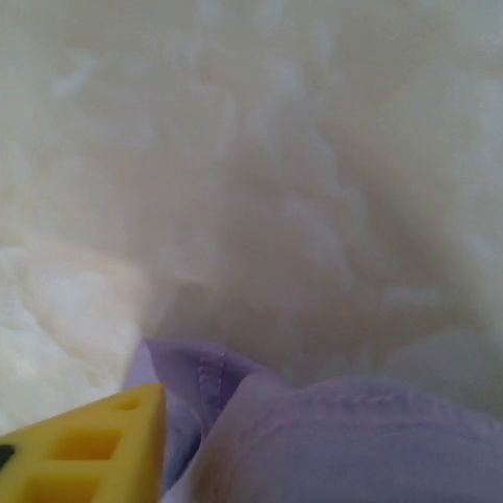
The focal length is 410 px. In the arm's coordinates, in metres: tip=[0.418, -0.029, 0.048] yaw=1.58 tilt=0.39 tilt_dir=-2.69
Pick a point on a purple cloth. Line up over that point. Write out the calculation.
Purple cloth: pixel (423, 435)
Where the gripper would land: (223, 356)
Gap right in the picture ≈ 0.056 m
Gap up in the picture ≈ -0.016 m
Picture right, in the arm's axes = (cos(yaw), sin(yaw)) = (cos(1.58), sin(1.58)) = (-0.009, 1.000)
Picture up, in the arm's axes = (-sin(yaw), cos(yaw)) = (-1.000, -0.009)
Move = gap right × picture right + gap up × picture up = 0.056 × (-0.009, 1.000) + (-0.016) × (-1.000, -0.009) = (0.015, 0.056) m
Goal = tip + move = (0.418, -0.029) + (0.015, 0.056) = (0.433, 0.027) m
Distance to move = √(0.015² + 0.056²) = 0.058 m
Lined up to begin with (within 0.02 m)? 0.058 ≥ 0.02, so no
